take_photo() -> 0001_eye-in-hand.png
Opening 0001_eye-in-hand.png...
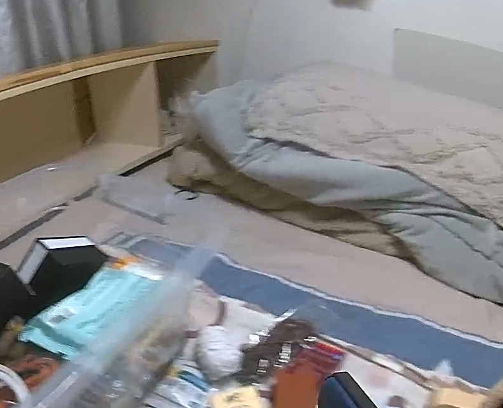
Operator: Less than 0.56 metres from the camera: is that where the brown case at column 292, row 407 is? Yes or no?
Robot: Yes.
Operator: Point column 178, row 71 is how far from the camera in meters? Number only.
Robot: 1.388
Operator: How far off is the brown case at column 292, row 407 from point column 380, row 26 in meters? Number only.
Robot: 1.054
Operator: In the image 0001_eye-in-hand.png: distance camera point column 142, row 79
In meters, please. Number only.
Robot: 1.050
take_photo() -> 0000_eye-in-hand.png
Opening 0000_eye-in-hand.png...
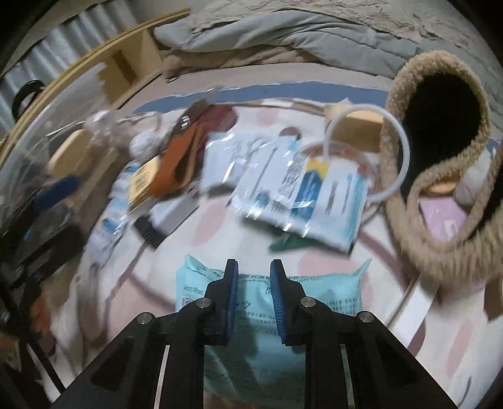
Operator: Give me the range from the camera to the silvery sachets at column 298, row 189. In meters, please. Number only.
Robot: 0.136
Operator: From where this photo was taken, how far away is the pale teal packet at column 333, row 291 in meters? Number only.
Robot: 0.105
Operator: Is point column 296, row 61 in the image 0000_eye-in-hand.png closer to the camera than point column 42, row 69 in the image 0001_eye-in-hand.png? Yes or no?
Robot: Yes.
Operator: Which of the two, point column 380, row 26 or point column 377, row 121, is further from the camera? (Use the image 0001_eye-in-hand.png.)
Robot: point column 380, row 26
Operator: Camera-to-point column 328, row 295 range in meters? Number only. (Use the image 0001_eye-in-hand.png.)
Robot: 0.602
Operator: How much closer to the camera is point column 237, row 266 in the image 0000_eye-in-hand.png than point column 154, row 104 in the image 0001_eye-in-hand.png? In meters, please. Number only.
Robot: 0.958
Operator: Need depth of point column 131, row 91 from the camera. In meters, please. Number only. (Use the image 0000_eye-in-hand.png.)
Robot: 0.616
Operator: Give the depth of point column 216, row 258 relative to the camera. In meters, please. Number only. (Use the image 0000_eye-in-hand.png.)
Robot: 0.153
